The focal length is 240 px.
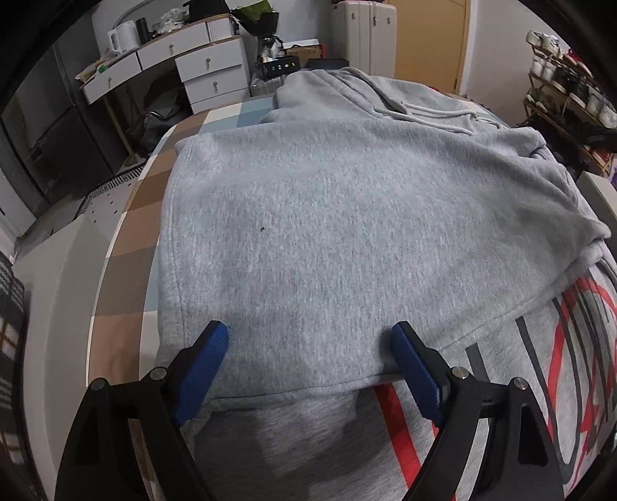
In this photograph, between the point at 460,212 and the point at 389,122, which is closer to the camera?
the point at 460,212

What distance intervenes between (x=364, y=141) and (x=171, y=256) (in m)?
0.171

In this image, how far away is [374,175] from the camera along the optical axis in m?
0.159

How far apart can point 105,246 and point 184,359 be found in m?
1.084

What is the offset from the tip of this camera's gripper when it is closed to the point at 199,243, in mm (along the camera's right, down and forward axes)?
(-64, -47, 1)

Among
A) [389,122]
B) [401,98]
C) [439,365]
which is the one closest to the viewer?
[439,365]

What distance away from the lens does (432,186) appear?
0.513 feet

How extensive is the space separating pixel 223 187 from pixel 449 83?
7.349 ft

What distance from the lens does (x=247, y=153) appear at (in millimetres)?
179

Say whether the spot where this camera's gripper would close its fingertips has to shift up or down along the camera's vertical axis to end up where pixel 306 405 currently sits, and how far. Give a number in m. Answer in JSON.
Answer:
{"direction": "down", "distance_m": 0.032}

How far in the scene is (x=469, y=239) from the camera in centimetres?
13.2

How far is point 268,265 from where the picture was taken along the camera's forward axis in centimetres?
12.5

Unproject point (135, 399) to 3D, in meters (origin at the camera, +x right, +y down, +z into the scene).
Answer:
(-0.058, 0.045, 0.054)

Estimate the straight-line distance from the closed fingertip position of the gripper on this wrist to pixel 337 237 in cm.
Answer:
5.2

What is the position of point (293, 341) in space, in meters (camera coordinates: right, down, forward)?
(-0.007, 0.036, 0.107)

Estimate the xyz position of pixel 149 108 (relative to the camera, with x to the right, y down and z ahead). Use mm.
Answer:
(-941, -917, 943)

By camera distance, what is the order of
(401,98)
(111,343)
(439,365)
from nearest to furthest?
(439,365) < (111,343) < (401,98)

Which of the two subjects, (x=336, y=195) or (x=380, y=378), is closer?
(x=380, y=378)

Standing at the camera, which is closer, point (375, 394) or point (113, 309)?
point (375, 394)

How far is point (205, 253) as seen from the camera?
0.129 metres

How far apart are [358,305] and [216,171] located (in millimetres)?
145

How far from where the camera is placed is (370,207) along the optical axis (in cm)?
14.3

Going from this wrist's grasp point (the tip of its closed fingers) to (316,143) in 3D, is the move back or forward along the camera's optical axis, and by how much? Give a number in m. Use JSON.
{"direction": "forward", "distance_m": 0.049}

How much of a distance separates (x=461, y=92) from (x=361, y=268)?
7.608ft

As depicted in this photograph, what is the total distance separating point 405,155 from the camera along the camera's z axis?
0.175 m

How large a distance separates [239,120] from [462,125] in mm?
315

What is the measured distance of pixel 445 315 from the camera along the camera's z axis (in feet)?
0.361
